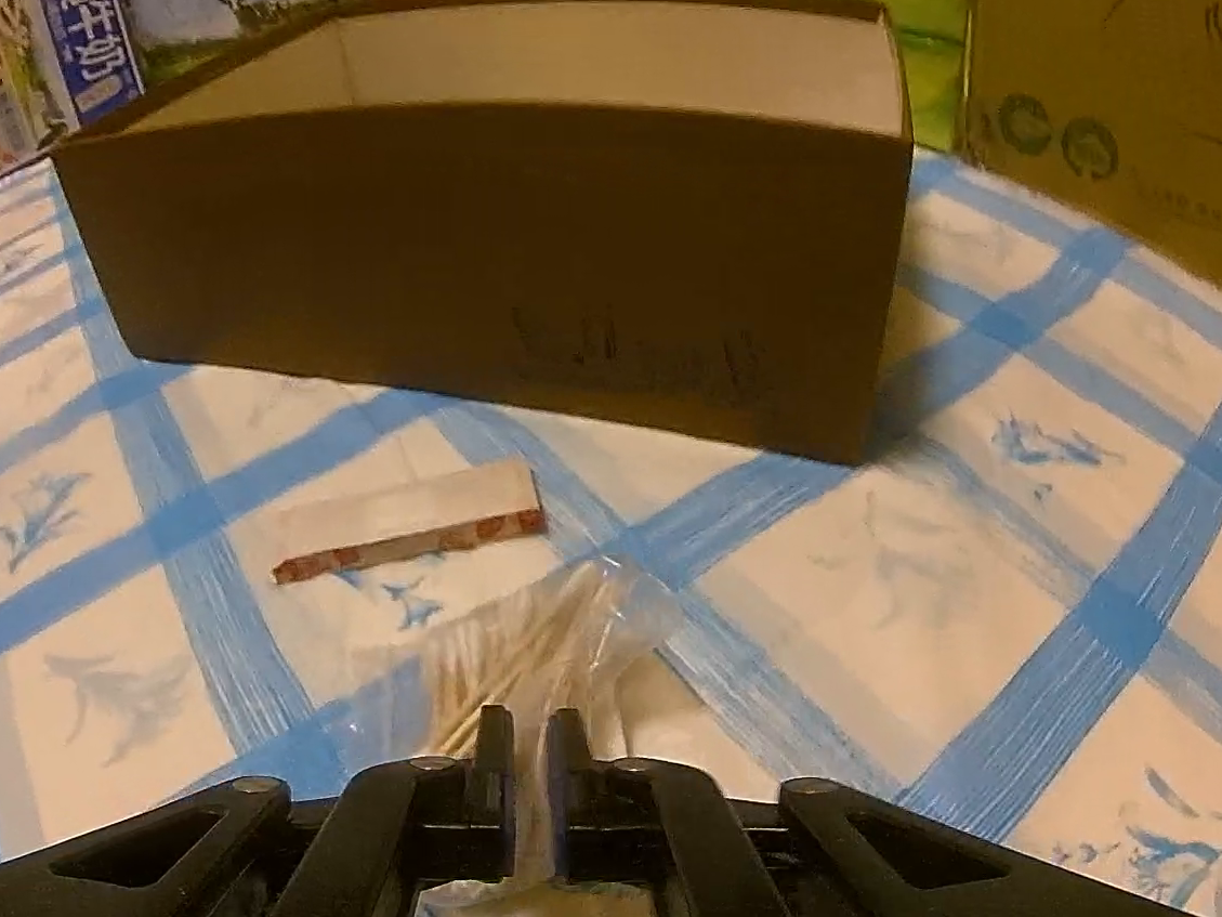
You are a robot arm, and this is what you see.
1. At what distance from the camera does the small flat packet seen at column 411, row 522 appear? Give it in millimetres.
254 millimetres
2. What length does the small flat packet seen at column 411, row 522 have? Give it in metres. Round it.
0.09 metres
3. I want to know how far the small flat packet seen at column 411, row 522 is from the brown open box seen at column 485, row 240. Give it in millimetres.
94 millimetres
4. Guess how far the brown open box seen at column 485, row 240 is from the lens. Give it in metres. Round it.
0.25 metres
